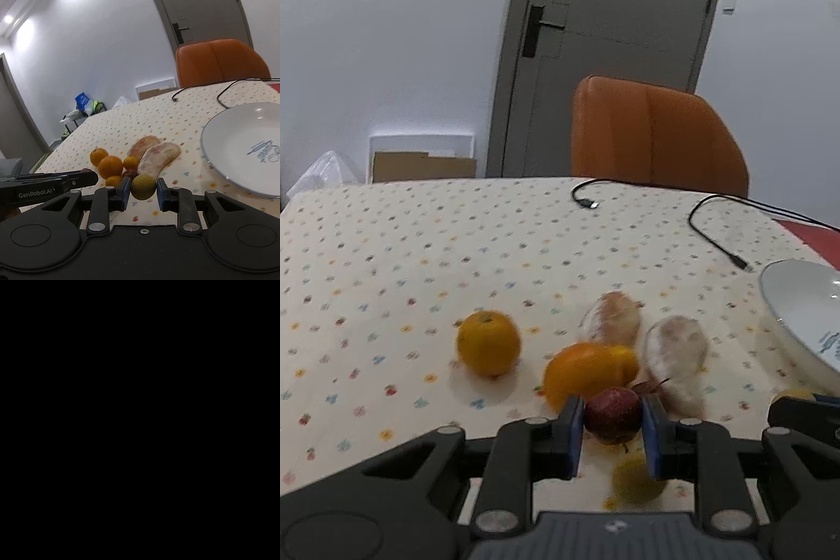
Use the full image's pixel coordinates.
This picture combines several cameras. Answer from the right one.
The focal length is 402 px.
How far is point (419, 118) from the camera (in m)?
1.367
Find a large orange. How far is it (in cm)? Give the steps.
Pixel: (585, 373)
Edges: (543, 388), (618, 356)
Span in the image = sqrt((618 - 543)^2 + (388 - 356)^2) = 82 px
Actual span ≈ 4.3 cm
Depth = focal length * actual span / span in the image = 402 * 4.3 / 82 = 21.1 cm
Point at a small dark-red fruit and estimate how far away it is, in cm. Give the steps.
Pixel: (615, 413)
Edges: (613, 387), (613, 444)
Span in the image = 444 - 387 = 57 px
Actual span ≈ 2.0 cm
Depth = focal length * actual span / span in the image = 402 * 2.0 / 57 = 14.1 cm
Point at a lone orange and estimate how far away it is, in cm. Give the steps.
Pixel: (488, 343)
Edges: (488, 310), (488, 379)
Span in the image = 379 - 310 = 69 px
Actual span ≈ 4.0 cm
Depth = focal length * actual span / span in the image = 402 * 4.0 / 69 = 23.3 cm
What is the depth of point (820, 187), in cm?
108.2
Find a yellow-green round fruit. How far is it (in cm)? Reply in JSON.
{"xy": [637, 480], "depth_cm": 18.2}
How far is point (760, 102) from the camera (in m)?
1.283
